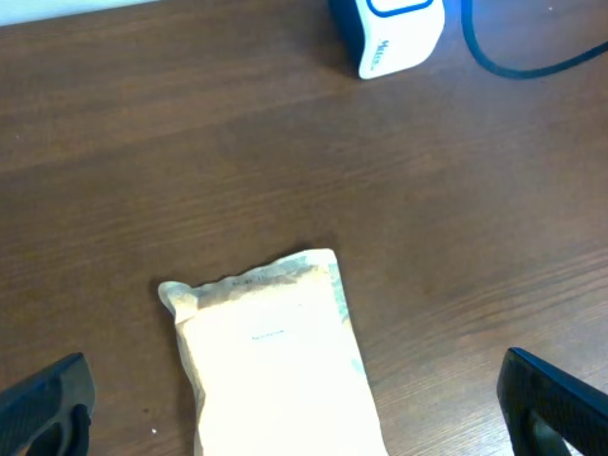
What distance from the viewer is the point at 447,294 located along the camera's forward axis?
0.385 metres

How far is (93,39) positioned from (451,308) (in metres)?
0.428

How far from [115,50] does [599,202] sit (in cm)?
52.4

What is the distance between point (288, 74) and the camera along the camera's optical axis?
0.420 metres

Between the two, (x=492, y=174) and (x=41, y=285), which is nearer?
(x=41, y=285)

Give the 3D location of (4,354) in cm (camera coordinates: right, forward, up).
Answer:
(-23.2, 31.2, -9.8)

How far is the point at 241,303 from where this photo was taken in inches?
12.94

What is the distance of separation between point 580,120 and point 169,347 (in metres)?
0.498

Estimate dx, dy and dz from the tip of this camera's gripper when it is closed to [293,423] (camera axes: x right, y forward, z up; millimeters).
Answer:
(-6, 224, -119)

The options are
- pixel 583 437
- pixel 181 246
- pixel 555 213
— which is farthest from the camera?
pixel 555 213

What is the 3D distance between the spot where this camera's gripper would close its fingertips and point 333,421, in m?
0.263

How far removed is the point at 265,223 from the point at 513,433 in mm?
299

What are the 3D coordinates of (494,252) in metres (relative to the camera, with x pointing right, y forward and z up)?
(0.187, 0.405, -0.024)

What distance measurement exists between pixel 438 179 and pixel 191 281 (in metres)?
0.259

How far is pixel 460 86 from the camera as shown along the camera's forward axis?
0.453 meters

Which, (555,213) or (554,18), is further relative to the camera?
(554,18)

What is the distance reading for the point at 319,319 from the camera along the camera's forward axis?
34.1cm

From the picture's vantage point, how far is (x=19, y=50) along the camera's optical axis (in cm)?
37.9

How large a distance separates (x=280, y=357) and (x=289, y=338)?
1.6 centimetres

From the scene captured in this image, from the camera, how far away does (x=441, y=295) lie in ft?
1.260

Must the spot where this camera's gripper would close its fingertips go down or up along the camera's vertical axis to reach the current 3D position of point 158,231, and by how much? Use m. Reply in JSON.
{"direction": "up", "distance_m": 0.031}

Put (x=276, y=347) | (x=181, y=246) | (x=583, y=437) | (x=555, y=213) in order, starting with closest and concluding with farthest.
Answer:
(x=583, y=437) < (x=276, y=347) < (x=181, y=246) < (x=555, y=213)

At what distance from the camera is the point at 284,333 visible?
0.330 metres

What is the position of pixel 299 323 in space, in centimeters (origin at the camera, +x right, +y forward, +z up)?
(-0.4, 33.5, -7.8)

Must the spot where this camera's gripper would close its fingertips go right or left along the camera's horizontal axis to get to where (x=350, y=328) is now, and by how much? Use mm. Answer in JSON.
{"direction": "right", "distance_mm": 41}

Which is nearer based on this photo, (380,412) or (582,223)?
(380,412)

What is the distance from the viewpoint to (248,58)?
1.369 feet
